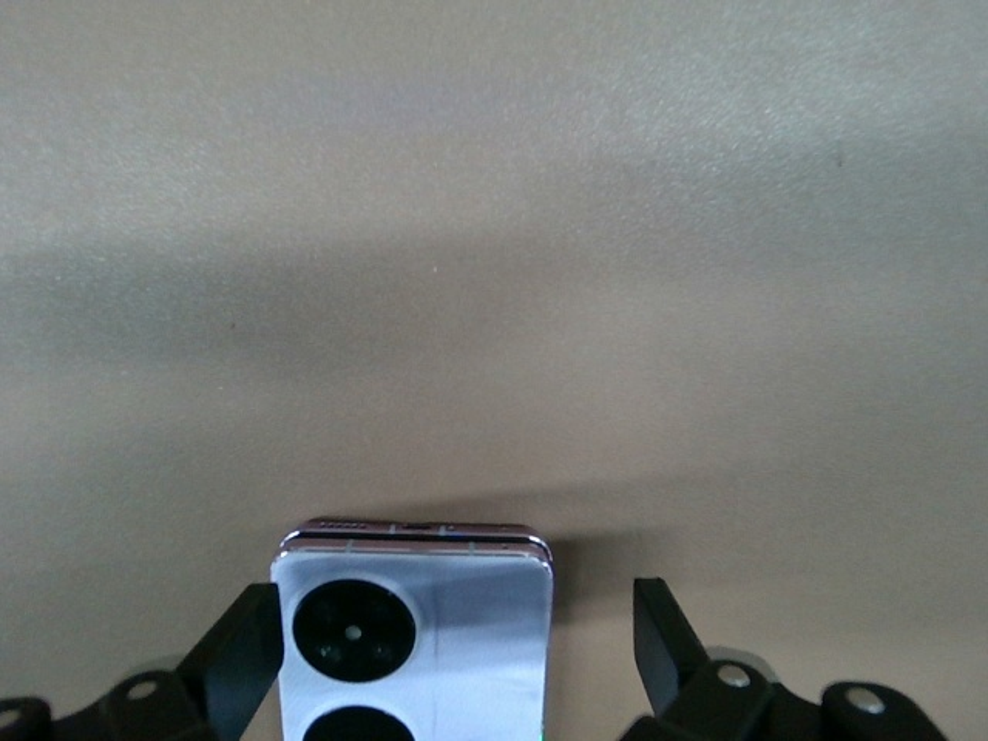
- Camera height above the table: 15 centimetres
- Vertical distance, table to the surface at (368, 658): 2 centimetres
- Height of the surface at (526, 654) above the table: 2 centimetres
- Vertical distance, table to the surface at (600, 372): 0 centimetres
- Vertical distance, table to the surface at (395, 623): 2 centimetres
